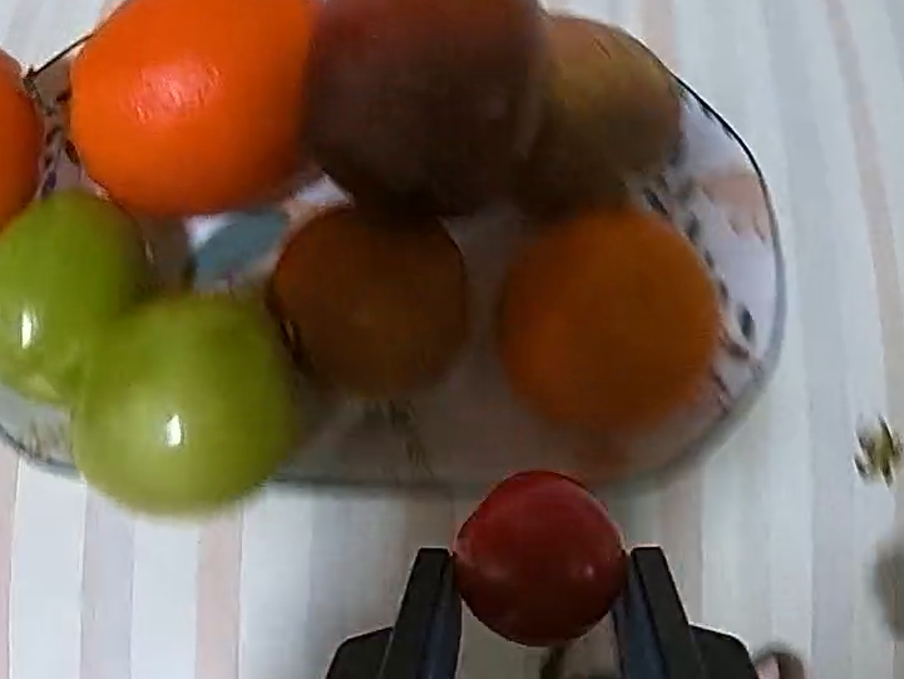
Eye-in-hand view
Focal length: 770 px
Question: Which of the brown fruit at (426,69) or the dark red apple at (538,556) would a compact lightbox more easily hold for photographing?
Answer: the dark red apple

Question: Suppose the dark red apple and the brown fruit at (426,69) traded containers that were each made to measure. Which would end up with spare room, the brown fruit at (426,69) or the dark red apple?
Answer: the dark red apple

